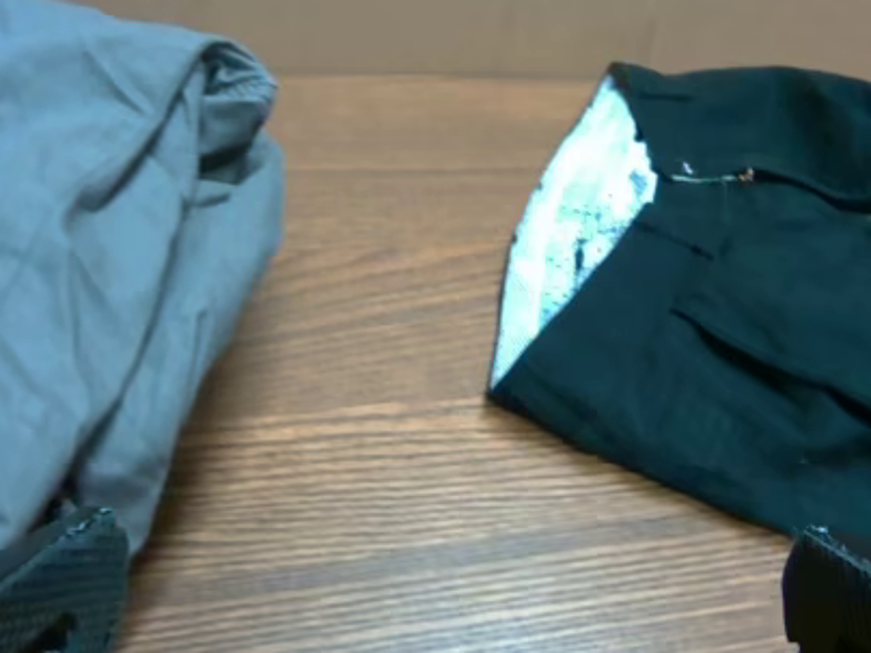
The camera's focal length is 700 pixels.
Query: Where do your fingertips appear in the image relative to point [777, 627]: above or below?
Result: In the image, the fingertips are above point [777, 627].
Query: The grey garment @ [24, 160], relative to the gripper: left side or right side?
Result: Pretty sure it's left.
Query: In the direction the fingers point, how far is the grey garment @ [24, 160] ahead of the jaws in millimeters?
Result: Roughly 136 mm ahead of the tips.
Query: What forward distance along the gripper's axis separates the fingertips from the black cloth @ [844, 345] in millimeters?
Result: About 226 mm along the axis.
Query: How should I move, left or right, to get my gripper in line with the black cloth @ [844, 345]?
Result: right
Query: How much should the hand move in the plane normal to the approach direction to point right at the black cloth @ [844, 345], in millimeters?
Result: The gripper should go 186 mm right and 97 mm down.
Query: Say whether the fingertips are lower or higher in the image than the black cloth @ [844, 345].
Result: The fingertips are lower in the image.
